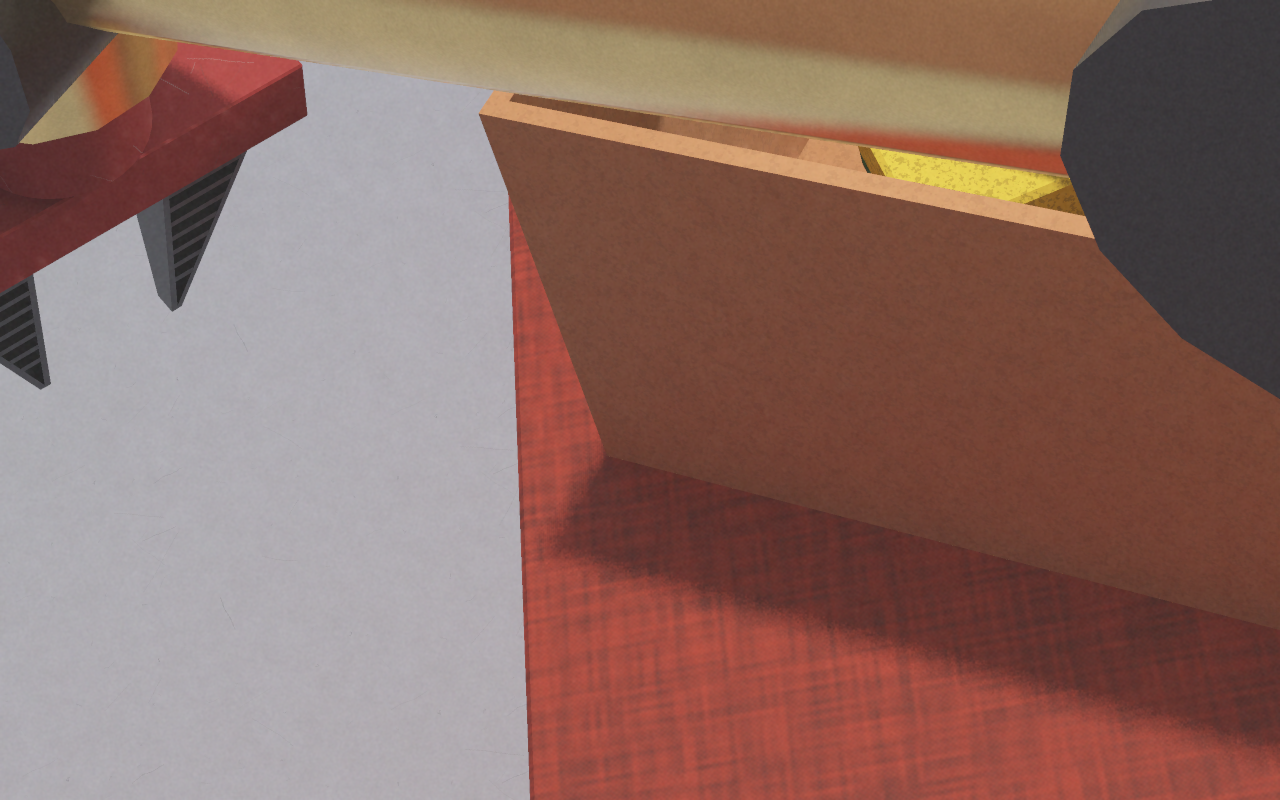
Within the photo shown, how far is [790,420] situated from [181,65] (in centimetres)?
22.6

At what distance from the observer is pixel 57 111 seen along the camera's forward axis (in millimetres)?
814

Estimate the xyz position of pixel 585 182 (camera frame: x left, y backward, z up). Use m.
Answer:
(0.017, -0.900, 0.067)

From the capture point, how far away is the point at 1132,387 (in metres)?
0.852

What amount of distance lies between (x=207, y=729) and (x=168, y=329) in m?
0.400

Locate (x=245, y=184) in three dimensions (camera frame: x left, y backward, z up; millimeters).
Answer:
(326, -2417, 178)

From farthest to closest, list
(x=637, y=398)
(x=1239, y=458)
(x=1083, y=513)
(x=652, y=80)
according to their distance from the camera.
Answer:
(x=637, y=398)
(x=1083, y=513)
(x=1239, y=458)
(x=652, y=80)

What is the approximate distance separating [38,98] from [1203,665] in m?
0.401

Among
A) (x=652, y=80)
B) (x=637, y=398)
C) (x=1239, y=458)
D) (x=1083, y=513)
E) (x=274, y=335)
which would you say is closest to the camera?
(x=652, y=80)

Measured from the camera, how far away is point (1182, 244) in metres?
0.524

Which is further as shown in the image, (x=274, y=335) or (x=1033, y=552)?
(x=274, y=335)

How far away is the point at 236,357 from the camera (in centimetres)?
229.0

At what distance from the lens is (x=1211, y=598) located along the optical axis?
0.919m

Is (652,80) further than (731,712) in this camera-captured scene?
No

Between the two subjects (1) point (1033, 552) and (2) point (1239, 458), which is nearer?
(2) point (1239, 458)

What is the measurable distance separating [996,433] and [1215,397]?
0.281 ft

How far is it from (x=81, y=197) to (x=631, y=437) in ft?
0.735

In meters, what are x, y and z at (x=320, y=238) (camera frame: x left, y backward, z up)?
(0.257, -2.355, 0.130)

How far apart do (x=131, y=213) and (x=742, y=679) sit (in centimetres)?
24.6

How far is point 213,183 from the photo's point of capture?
3.062 feet

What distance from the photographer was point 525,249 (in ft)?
3.602

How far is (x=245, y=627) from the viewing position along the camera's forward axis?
6.929 ft

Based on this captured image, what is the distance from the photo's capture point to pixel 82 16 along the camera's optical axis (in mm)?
741
